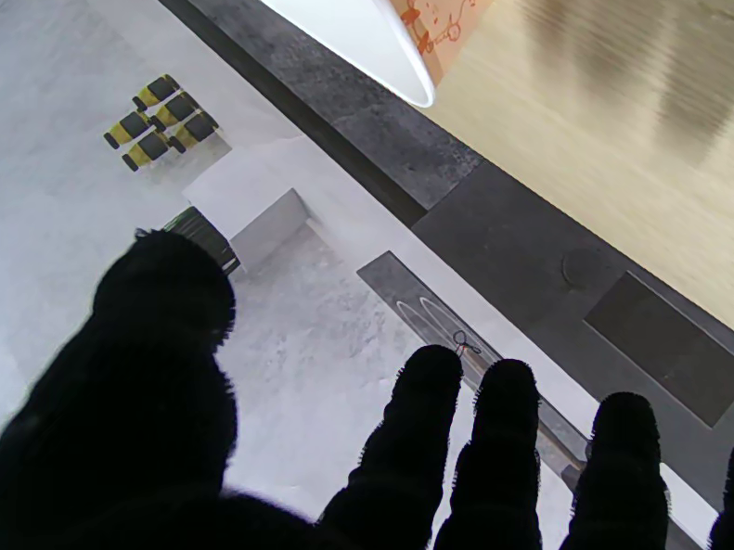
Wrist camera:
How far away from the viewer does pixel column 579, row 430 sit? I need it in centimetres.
Somewhere near 37.1cm.
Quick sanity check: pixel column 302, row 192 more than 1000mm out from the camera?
No
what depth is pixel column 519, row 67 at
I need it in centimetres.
Looks like 23.8cm.
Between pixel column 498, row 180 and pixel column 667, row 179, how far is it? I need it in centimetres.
Close to 23.8cm.
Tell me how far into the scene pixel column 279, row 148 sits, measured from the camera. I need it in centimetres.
Looks like 52.7cm.
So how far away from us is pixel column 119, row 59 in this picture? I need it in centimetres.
Estimated at 62.2cm.
